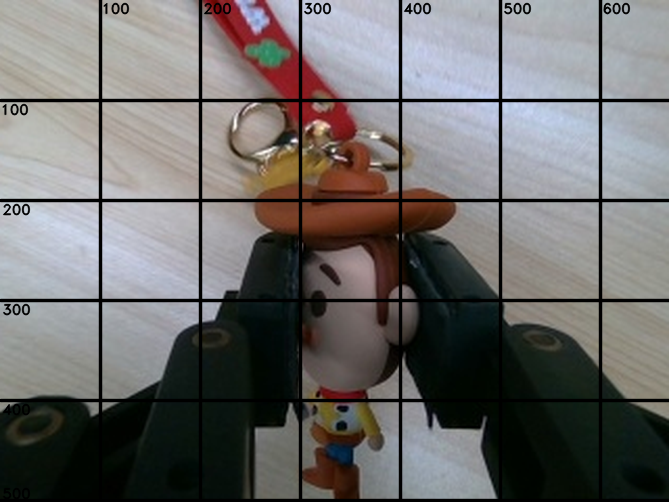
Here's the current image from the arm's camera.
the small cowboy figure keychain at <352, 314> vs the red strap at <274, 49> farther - The red strap
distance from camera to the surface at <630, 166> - 0.156 m
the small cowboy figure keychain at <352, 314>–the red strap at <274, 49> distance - 0.077 m
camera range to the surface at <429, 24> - 0.152 m
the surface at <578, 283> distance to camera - 0.158 m
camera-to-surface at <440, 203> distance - 0.092 m
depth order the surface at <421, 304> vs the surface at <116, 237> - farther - The surface at <116, 237>
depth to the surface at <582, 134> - 0.155 m
